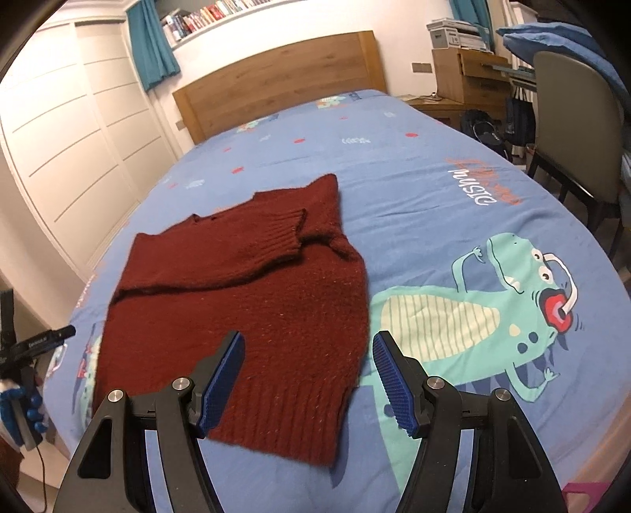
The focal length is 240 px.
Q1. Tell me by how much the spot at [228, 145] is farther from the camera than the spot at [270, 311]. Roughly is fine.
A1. 825 mm

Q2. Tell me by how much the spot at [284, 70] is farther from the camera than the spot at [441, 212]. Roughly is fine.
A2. 987 mm

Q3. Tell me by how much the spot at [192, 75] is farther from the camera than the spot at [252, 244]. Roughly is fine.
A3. 964 mm

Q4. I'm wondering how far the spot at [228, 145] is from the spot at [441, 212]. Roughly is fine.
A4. 1148 mm

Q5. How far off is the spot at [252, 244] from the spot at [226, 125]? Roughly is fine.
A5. 1789 mm

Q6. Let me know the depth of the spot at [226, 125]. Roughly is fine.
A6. 1624 mm

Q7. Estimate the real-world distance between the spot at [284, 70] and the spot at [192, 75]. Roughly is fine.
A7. 768 mm

